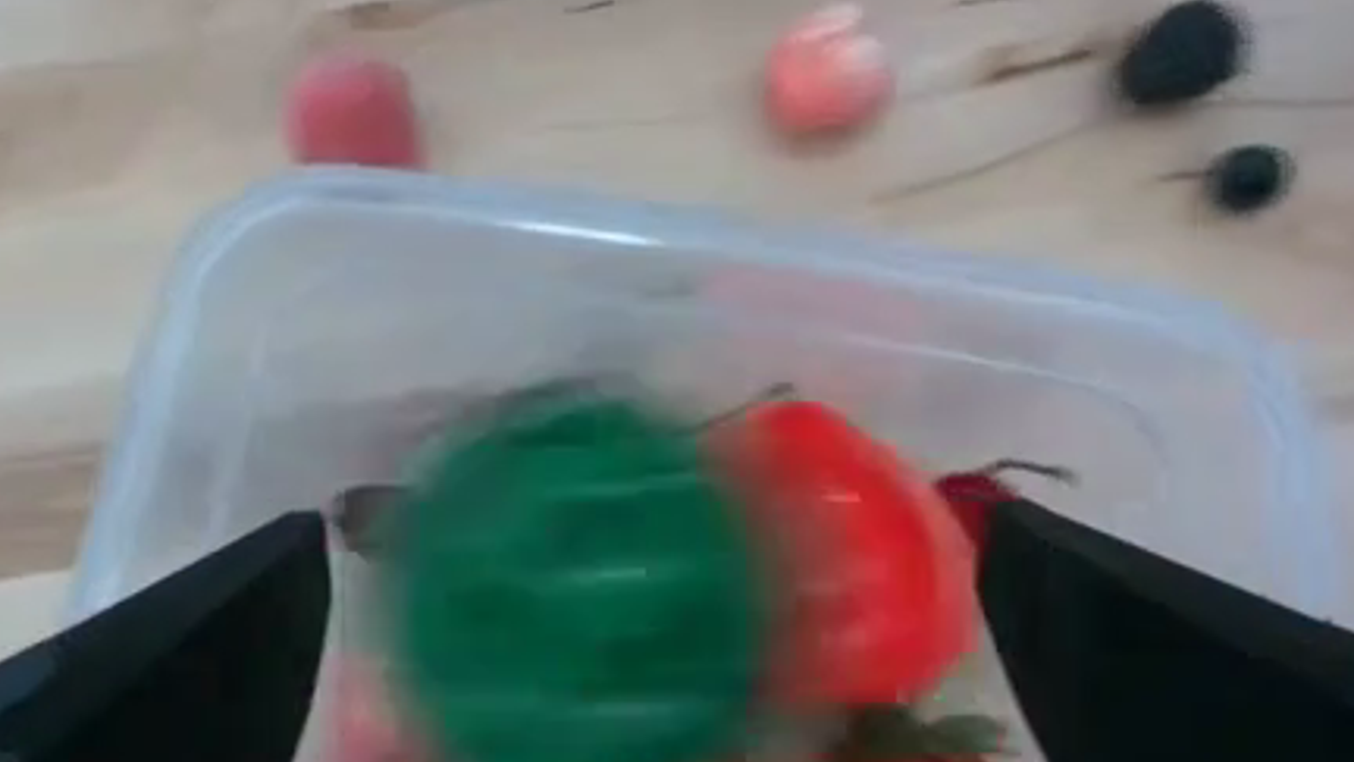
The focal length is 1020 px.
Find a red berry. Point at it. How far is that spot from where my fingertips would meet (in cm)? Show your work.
Where the fingertips would meet: pixel (650, 550), depth ≈ 11.0 cm
Red berry: pixel (352, 108), depth ≈ 22.7 cm
Ahead = object depth - fingertip depth = 22.7 - 11.0 = 11.7 cm
Right of the fingertips ≈ -5.6 cm
Down from the fingertips ≈ -7.8 cm
Distance = sqrt(ahead^2 + right^2 + down^2) = sqrt(11.7^2 + (-5.6)^2 + (-7.8)^2) = 15.1 cm
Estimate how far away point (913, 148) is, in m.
0.243
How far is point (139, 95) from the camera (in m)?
0.256
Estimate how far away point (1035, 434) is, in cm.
22.2
